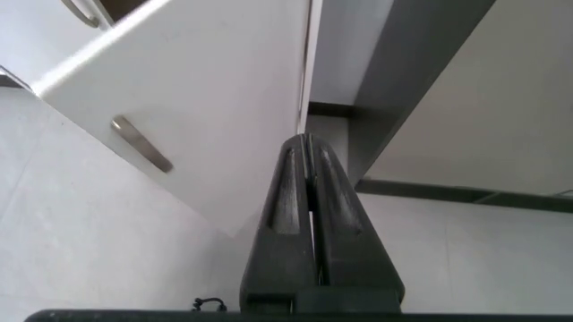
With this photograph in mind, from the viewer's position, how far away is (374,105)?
0.78 meters

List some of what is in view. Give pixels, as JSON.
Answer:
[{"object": "handle", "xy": [141, 142]}, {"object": "open door", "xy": [206, 98]}]

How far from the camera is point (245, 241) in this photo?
96.6cm
